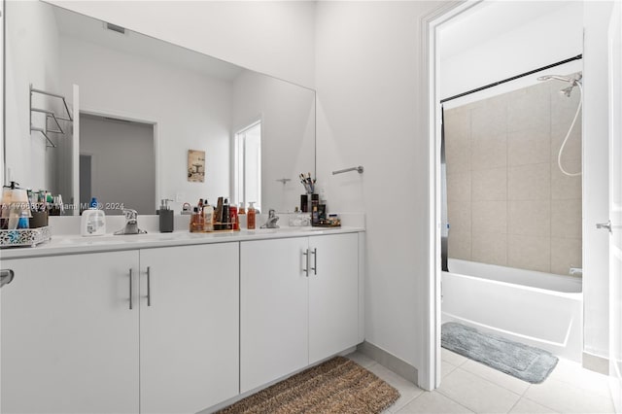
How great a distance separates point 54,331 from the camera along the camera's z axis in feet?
2.95

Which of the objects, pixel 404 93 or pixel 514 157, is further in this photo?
pixel 514 157

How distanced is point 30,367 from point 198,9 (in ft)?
6.38

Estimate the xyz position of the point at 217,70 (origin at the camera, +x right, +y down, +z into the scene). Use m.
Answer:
(-0.62, -0.91, 1.79)

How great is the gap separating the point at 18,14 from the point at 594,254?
3289 mm

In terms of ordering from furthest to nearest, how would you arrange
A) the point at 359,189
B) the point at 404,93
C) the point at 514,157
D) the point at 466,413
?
the point at 514,157 > the point at 359,189 > the point at 404,93 > the point at 466,413

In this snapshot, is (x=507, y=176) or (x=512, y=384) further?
(x=507, y=176)

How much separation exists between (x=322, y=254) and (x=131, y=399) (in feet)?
3.52

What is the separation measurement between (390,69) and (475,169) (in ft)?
6.05

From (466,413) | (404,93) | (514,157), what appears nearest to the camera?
(466,413)

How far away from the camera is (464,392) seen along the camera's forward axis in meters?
1.46

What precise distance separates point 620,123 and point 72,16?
2.67m

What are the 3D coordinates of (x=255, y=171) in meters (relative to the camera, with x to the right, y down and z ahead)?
(-0.42, -0.26, 2.00)

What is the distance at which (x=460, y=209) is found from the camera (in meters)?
3.05

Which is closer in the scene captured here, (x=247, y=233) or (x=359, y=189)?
(x=247, y=233)

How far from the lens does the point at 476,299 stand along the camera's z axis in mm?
2145

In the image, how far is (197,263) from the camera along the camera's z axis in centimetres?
118

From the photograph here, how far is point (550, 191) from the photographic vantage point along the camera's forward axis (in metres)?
2.39

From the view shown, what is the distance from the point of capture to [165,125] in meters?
1.61

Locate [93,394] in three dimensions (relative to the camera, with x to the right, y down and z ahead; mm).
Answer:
(-783, 674, 968)

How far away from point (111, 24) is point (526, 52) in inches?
128

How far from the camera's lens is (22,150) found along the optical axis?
118cm

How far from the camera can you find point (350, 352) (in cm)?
185
